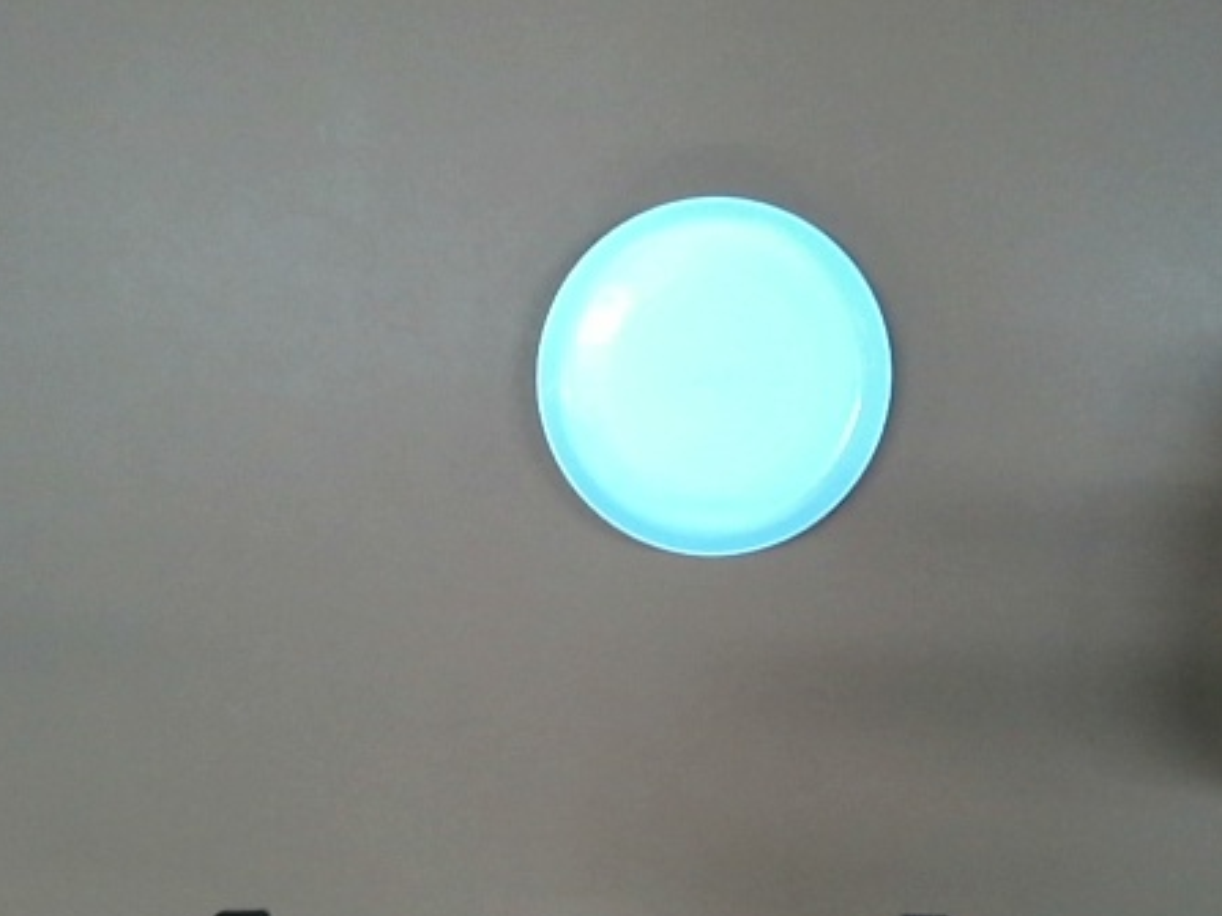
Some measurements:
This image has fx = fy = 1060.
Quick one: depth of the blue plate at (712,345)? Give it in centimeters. 55.9 centimeters
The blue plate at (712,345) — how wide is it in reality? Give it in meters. 0.185 meters
